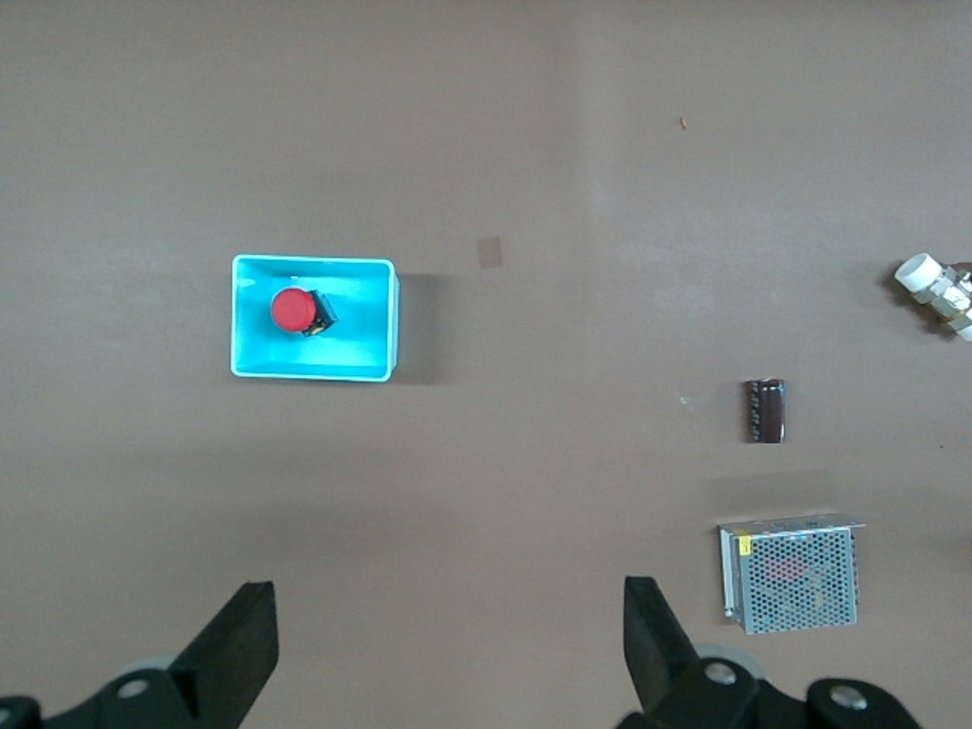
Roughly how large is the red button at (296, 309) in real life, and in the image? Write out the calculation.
Actual size ≈ 3.7 cm
Edge pixels: (272, 309), (315, 309)
Apparent size = 315 − 272 = 43 px
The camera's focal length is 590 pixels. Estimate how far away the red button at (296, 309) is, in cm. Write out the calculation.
Depth = focal length × actual size ÷ apparent size = 590 × 3.7 ÷ 43 = 50.8 cm
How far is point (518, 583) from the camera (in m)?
0.61
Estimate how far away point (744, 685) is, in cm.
10.1
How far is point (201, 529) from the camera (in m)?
0.61
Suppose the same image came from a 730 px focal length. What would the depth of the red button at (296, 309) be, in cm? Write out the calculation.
Depth = focal length × actual size ÷ apparent size = 730 × 3.7 ÷ 43 = 62.8 cm
